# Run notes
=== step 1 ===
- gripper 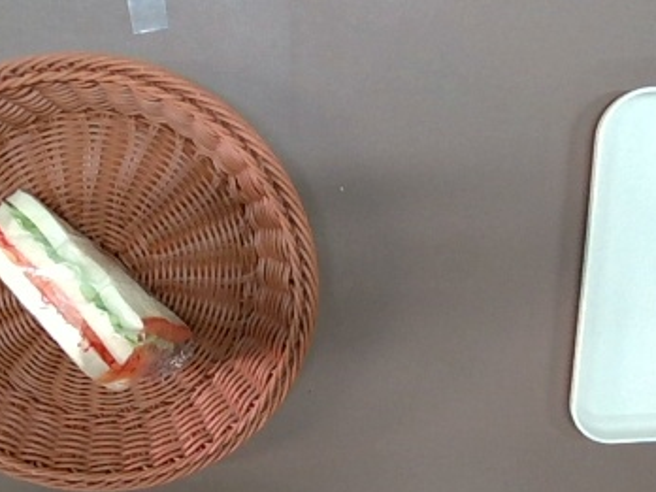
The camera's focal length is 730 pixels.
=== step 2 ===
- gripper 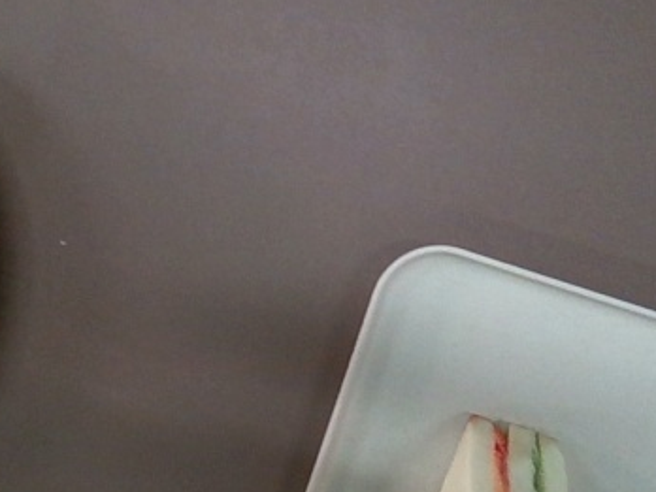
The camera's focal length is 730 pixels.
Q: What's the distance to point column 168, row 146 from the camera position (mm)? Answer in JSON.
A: {"result_mm": 388}
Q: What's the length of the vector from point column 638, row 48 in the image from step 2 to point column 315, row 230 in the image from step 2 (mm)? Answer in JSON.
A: {"result_mm": 177}
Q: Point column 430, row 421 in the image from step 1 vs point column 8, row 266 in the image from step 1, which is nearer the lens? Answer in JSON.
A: {"result": "point column 8, row 266 in the image from step 1"}
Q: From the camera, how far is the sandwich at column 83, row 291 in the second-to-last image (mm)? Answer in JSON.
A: {"result_mm": 411}
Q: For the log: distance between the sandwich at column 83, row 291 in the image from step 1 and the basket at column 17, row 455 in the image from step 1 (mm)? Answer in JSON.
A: {"result_mm": 156}
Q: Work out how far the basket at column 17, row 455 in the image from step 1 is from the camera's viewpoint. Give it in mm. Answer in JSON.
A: {"result_mm": 481}
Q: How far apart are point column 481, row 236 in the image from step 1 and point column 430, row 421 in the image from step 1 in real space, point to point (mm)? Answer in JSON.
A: {"result_mm": 148}
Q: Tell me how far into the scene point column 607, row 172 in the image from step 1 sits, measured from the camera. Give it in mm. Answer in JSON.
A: {"result_mm": 534}
